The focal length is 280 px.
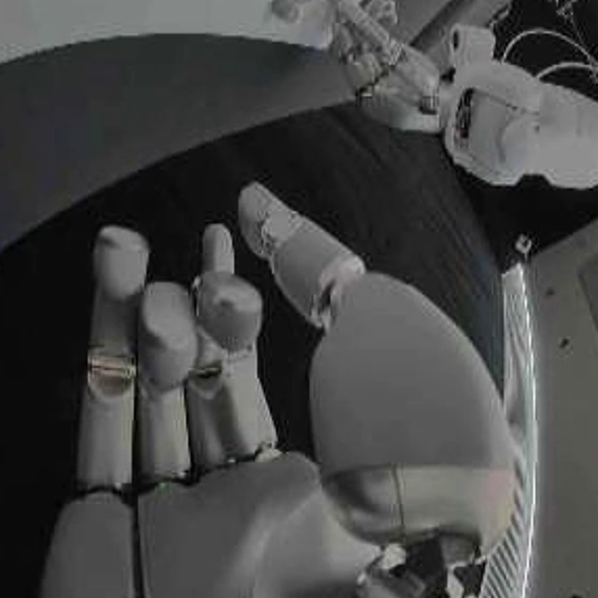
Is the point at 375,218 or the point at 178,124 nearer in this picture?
the point at 178,124

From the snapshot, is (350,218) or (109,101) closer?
(109,101)

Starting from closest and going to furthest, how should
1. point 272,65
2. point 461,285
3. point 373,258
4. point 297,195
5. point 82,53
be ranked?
1. point 82,53
2. point 272,65
3. point 297,195
4. point 373,258
5. point 461,285

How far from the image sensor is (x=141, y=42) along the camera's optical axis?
14.9cm

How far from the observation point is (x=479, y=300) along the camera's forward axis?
2.219 metres

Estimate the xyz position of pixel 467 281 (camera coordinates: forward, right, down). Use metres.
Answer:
(2.109, 1.400, -0.113)

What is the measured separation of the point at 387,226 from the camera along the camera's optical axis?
151.6cm

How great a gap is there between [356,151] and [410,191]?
0.537m

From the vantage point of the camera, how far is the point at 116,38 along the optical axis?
130 millimetres

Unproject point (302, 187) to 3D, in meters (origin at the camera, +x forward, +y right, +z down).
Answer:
(1.175, 0.016, -0.386)

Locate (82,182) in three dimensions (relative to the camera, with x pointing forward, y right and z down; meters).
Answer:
(0.207, -0.202, -0.088)

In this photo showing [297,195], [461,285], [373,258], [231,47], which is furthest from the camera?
[461,285]

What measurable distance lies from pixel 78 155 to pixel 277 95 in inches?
11.88

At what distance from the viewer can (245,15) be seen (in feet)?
0.645

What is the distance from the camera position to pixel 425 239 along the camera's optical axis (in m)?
1.768

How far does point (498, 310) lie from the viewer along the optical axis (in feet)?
8.304

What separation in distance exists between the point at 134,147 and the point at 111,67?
9.7 cm

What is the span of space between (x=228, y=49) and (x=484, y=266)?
9.753 ft

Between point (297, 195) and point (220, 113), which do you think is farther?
point (297, 195)

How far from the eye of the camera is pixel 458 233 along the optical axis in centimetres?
221.4

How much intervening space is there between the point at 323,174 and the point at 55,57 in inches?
49.56

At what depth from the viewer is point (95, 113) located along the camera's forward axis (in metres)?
0.163

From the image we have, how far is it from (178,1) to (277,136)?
1103 mm
